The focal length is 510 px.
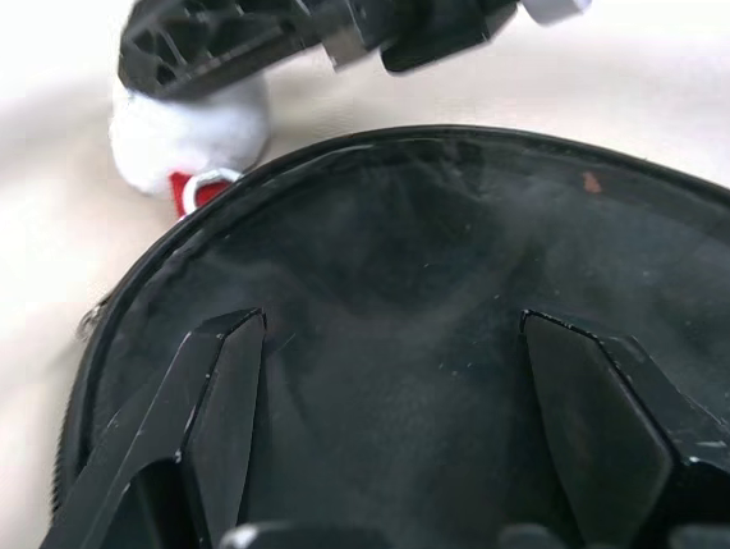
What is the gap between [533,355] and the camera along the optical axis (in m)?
0.101

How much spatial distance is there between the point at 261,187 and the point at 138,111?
43 mm

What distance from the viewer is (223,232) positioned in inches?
5.09

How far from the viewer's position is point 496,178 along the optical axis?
144 millimetres

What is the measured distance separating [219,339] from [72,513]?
3.0cm

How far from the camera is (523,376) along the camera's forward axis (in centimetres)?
10.5

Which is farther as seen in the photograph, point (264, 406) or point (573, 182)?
point (573, 182)

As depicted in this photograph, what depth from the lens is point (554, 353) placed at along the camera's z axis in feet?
0.300

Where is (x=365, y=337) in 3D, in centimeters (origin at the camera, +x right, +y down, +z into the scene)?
(0.0, 1.4, 11.2)

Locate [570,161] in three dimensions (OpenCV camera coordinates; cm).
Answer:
(5.9, -3.2, 14.5)

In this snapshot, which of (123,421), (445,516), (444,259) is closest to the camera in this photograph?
(123,421)

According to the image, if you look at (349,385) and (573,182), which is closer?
(349,385)

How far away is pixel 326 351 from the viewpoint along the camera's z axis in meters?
0.109

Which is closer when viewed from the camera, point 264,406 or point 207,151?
point 264,406

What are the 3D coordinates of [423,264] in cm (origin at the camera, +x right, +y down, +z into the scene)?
(1.5, -0.2, 12.6)

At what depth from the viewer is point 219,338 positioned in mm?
78

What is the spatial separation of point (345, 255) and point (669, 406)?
0.079 meters

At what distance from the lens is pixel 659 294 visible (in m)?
0.119

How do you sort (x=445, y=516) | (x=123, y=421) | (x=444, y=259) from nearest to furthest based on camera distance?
1. (x=123, y=421)
2. (x=445, y=516)
3. (x=444, y=259)

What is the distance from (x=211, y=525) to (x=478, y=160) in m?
0.118

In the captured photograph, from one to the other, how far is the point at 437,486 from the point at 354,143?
0.314 ft

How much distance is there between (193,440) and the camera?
2.34 inches

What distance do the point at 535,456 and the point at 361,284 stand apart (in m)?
0.053
